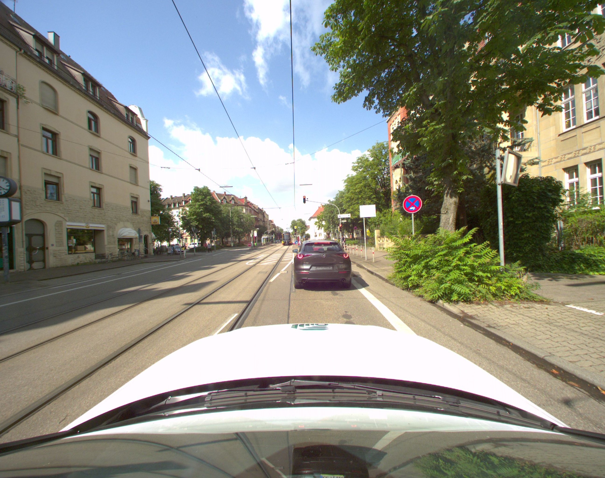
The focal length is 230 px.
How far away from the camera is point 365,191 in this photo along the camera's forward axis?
3183 centimetres

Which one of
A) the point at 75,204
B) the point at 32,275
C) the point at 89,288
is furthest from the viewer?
the point at 75,204

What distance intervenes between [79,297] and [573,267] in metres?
15.8

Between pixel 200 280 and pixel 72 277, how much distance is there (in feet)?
35.1

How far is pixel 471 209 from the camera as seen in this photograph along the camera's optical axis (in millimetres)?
12601

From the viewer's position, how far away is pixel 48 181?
679 inches

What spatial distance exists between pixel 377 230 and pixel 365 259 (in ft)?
24.8

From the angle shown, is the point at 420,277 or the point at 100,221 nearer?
the point at 420,277

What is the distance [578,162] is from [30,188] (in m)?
32.7

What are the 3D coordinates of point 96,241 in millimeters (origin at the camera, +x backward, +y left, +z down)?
(-21716, 20201, 381)

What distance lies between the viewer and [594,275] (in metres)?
6.38

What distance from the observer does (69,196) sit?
61.0 ft

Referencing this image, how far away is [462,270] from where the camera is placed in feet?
17.6

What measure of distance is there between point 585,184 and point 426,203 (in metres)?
6.87

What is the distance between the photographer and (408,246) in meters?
6.88

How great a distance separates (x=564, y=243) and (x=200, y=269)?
59.1ft

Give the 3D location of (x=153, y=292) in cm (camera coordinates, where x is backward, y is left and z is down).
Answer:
(-734, 495, 175)

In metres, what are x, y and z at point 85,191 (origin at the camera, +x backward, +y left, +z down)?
(-20.03, 19.61, -4.06)

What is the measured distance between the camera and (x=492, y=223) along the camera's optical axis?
26.9 feet

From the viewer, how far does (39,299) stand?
24.6ft

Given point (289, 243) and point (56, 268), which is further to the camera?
point (289, 243)

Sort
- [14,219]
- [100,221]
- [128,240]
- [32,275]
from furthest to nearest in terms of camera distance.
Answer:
[128,240]
[100,221]
[32,275]
[14,219]

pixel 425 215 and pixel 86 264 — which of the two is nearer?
pixel 425 215
